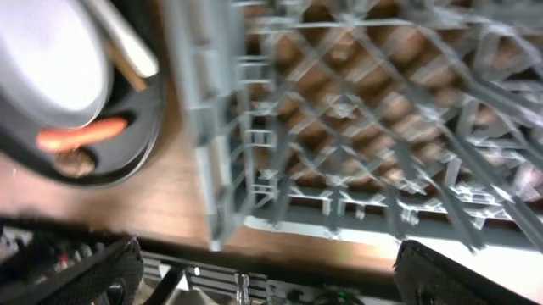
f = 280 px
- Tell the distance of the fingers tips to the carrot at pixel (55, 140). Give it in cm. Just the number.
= 38.5
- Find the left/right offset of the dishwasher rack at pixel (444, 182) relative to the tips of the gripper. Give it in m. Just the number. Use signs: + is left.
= -0.176
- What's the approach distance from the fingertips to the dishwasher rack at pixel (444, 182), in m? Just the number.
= 0.167
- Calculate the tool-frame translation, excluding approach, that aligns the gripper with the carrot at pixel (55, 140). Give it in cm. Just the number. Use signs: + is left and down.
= (28.0, 6.3)
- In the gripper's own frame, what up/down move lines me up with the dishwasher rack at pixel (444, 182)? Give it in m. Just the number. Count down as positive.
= 0.072
